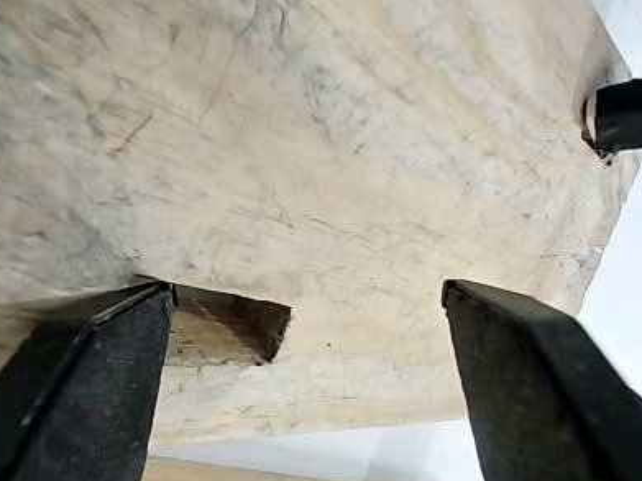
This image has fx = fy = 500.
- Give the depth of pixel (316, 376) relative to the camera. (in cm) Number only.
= 11.8
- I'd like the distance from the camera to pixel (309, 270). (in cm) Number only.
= 10.7
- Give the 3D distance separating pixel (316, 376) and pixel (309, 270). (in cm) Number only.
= 2.9
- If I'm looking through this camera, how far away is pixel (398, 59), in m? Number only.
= 0.106
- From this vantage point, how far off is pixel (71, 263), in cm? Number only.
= 7.8
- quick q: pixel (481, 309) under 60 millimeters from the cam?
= No.
